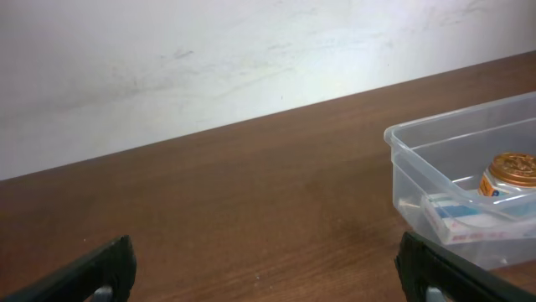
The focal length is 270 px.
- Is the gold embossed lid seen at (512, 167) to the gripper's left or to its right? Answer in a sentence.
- With respect to the fingers, the gold embossed lid seen at (512, 167) is located on the right.
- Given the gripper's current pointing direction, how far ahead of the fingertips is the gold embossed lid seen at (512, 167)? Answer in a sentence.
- Measured along the approach axis, the fingertips are short of the gold embossed lid seen at (512, 167) by 13.9 cm.
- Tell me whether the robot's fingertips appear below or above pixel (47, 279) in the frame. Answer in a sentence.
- The robot's fingertips appear above pixel (47, 279) in the frame.
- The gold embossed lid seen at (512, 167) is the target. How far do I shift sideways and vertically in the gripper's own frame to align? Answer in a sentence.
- It's 21.8 cm to the right and 4.6 cm down in the gripper's frame.
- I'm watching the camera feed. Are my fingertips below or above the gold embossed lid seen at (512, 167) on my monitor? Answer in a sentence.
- The fingertips appear below the gold embossed lid seen at (512, 167) in the photo.
